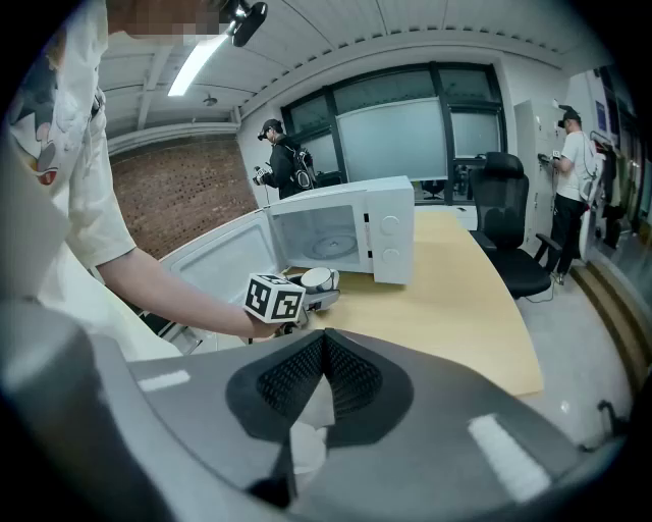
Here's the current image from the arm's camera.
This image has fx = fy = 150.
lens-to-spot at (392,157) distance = 1.88 meters
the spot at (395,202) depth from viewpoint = 0.28 meters
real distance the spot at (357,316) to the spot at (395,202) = 0.27 meters
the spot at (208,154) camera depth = 2.01 meters
